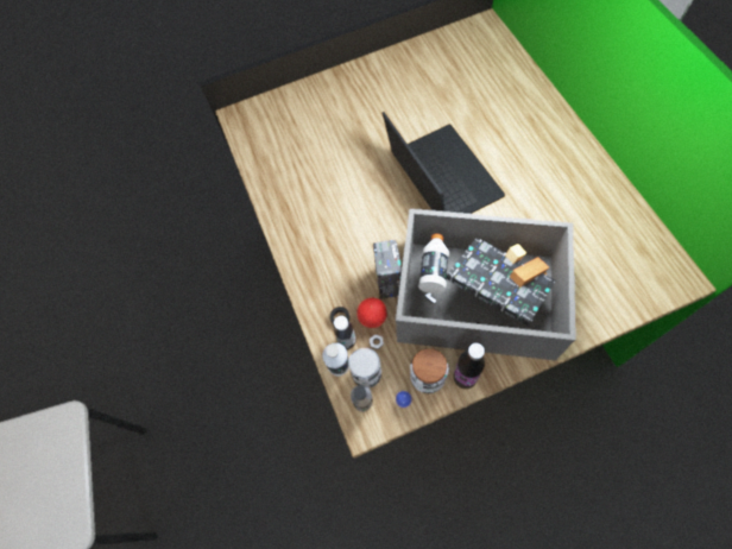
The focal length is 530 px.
> For the log: distance between the can at (365, 367) and the bottle at (469, 367) (meters)?
Roughly 0.24 m.
> Between the jar at (428, 371) and pixel (222, 363), what's the distance (meters)?
Roughly 1.18 m.
> What's the depth to the bottle at (469, 367) (meters)?
Roughly 1.18 m.
